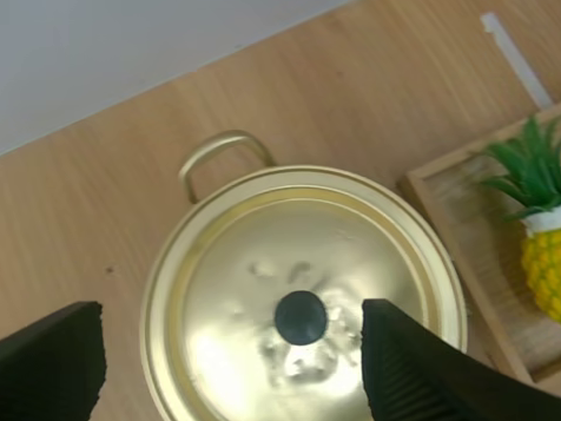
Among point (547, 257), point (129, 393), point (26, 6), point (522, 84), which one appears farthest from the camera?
point (522, 84)

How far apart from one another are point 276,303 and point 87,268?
0.158 m

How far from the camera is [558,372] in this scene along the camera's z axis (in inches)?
11.16

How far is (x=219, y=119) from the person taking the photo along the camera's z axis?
0.348 m

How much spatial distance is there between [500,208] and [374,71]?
138mm

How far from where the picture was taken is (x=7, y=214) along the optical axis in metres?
0.337

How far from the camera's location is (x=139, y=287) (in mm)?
324

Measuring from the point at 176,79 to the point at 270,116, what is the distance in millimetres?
80

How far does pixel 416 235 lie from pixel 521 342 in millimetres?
121

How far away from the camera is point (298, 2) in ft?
1.116

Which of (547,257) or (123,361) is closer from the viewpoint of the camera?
(547,257)

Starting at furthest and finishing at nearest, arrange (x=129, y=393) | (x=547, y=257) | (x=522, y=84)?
(x=522, y=84) > (x=129, y=393) > (x=547, y=257)

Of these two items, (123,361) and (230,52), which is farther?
(230,52)

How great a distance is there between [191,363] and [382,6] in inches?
11.87

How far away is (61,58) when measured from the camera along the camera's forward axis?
282mm

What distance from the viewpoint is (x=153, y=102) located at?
0.352 meters

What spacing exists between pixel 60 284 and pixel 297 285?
18.3cm

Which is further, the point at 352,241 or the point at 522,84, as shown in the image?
the point at 522,84

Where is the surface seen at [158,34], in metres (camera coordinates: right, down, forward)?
(-0.081, -0.117, 0.302)

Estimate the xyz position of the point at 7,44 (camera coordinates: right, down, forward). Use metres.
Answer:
(-0.152, -0.093, 0.251)

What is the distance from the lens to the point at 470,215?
32.0 centimetres

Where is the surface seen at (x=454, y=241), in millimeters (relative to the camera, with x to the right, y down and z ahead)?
(115, 20, 302)

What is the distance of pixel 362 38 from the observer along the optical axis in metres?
0.358
